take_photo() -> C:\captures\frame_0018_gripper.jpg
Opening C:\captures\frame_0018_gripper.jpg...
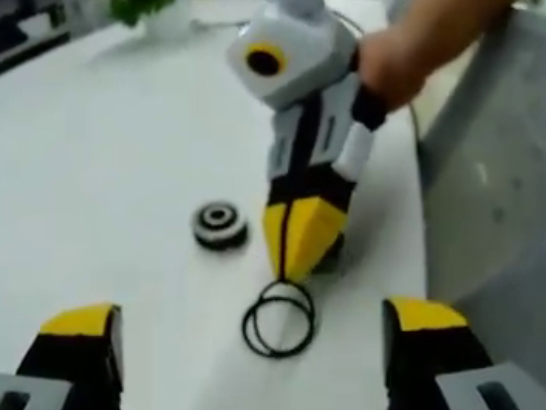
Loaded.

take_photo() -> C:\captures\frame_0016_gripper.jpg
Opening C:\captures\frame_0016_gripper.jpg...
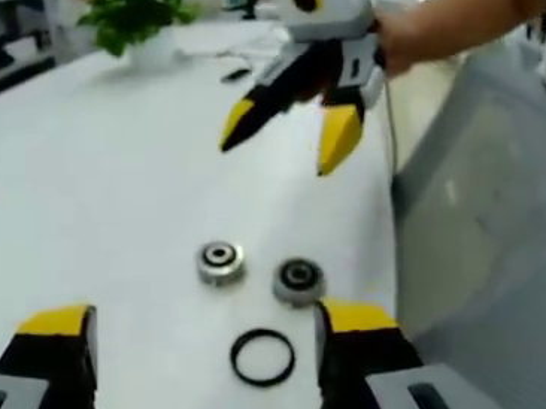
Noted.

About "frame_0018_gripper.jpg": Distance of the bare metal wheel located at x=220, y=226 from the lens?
Maybe 239 mm.
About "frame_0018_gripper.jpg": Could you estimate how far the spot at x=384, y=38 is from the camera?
Roughly 224 mm.
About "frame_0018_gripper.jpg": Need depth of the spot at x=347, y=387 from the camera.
Roughly 164 mm.
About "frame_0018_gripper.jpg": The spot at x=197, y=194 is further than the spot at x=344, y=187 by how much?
109 mm farther.
